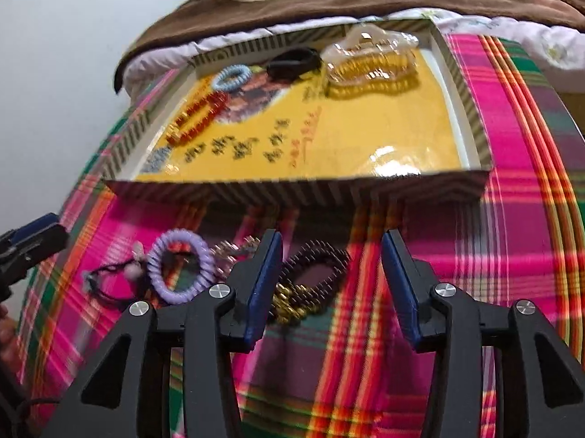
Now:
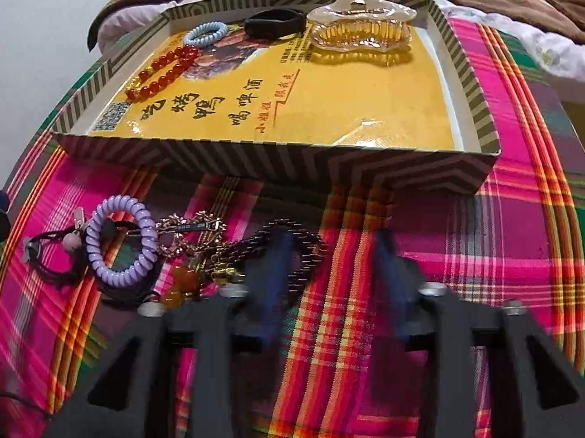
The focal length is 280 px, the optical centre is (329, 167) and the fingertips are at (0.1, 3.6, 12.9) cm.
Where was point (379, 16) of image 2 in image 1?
[385, 49]
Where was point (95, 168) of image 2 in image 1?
[146, 207]
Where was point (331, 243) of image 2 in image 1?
[357, 255]
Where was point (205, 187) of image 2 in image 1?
[250, 217]
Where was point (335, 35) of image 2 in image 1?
[348, 70]
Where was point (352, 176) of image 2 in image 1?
[371, 197]
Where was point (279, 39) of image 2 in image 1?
[298, 77]
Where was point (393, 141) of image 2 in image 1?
[405, 164]
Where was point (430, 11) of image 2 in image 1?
[432, 33]
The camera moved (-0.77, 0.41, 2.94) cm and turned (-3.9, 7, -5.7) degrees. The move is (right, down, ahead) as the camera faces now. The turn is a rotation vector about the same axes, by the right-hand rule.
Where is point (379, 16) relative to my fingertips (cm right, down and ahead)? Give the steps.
Same point in image 1: (385, 49)
Lens distortion: too large to triangulate
Depth ≈ 19.4 cm
Right of the camera ≈ 3.9 cm
Down from the camera ≈ -11.9 cm
Offset = (right, down, depth) − fingertips = (3.9, -11.9, 19.4) − (0.1, 3.6, 12.9) = (3.8, -15.5, 6.5) cm
If I closed now, would that point be between the fingertips? no
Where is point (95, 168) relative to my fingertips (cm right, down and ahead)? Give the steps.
Same point in image 1: (146, 207)
Lens distortion: too large to triangulate
Depth ≈ 16.1 cm
Right of the camera ≈ -18.4 cm
Down from the camera ≈ 0.1 cm
Offset = (right, down, depth) − fingertips = (-18.4, 0.1, 16.1) − (0.1, 3.6, 12.9) = (-18.5, -3.5, 3.2) cm
If I closed now, would that point be between the fingertips? no
